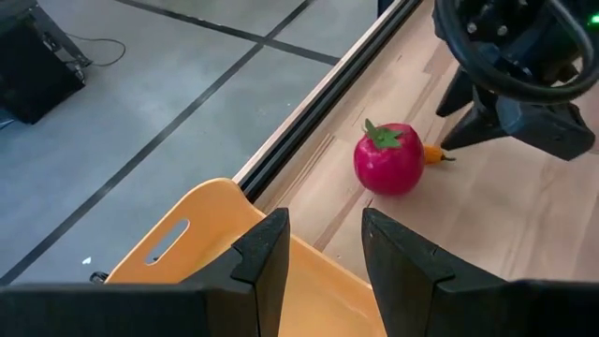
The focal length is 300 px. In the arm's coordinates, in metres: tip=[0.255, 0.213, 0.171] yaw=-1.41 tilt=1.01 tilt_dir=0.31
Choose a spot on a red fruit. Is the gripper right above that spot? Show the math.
Red fruit: at (389, 151)
Where the gripper would land: (365, 320)
Error right in the image ≈ 0.041 m
Error up in the image ≈ 0.121 m
Image right, in the arm's axes = (cos(yaw), sin(yaw)) = (cos(-1.41), sin(-1.41)) = (0.160, -0.987)
Image up, in the arm's axes = (-sin(yaw), cos(yaw)) = (0.987, 0.160)
Move = error right × image right + error up × image up = 0.041 × (0.160, -0.987) + 0.121 × (0.987, 0.160) = (0.126, -0.021) m
Target = tip + move = (0.255, 0.213) + (0.126, -0.021) = (0.381, 0.192) m
Length of the move = √(0.126² + (-0.021)²) = 0.128 m
Lined up (within 0.02 m)? 0.128 ≥ 0.02, so no
